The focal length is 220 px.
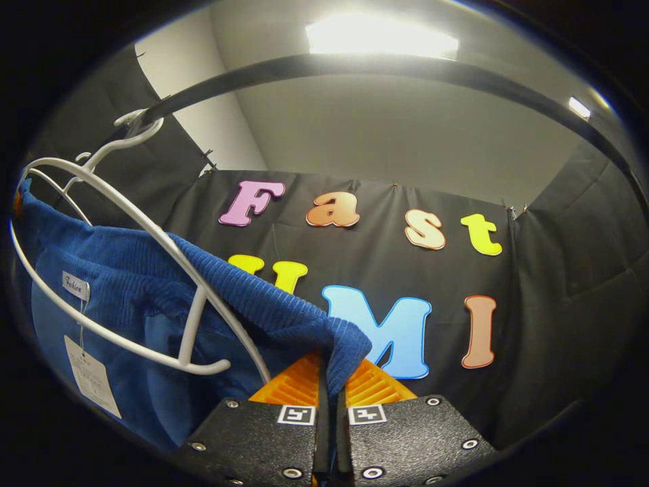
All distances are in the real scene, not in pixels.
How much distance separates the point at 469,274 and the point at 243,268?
0.876m

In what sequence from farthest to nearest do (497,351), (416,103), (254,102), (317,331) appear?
(254,102) → (416,103) → (497,351) → (317,331)

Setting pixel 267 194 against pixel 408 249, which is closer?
pixel 408 249

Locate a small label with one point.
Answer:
(75, 285)

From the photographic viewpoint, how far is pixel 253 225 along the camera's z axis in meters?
0.953

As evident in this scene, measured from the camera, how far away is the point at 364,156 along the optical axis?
2173 millimetres

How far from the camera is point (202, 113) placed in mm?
1219

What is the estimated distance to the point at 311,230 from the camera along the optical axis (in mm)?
903

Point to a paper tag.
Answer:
[92,384]

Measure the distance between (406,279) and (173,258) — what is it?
2.344 feet

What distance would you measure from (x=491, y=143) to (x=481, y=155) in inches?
7.83

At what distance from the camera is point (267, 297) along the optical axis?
0.115 m

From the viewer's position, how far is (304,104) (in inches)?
64.80

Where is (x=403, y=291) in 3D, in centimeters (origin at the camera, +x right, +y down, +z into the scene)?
(26.3, 18.2, 67.4)

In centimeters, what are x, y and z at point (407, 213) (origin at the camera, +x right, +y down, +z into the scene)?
(37.2, -15.5, 91.7)

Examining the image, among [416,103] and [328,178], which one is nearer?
[328,178]

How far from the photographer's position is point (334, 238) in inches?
34.04

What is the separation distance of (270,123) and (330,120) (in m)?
0.653

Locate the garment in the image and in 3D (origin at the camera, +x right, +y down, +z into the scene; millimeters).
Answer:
(259,294), at (-37, 32, 115)

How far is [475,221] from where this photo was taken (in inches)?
33.41
